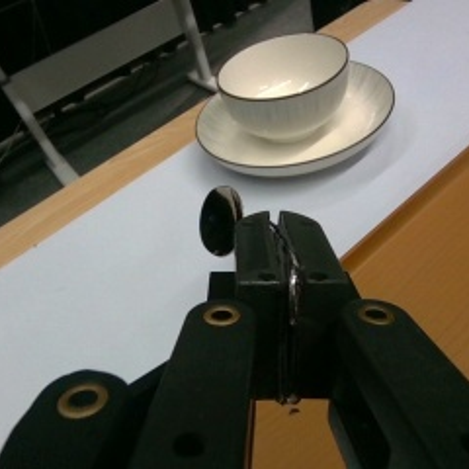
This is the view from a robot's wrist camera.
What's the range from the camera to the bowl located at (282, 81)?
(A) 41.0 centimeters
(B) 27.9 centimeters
(A) 41.0 centimeters
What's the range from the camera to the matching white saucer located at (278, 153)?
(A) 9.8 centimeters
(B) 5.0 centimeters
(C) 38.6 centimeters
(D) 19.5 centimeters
(C) 38.6 centimeters
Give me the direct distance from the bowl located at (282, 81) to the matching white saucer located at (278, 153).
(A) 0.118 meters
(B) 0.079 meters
(B) 0.079 meters
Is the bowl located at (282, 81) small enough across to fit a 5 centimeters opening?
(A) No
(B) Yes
(A) No
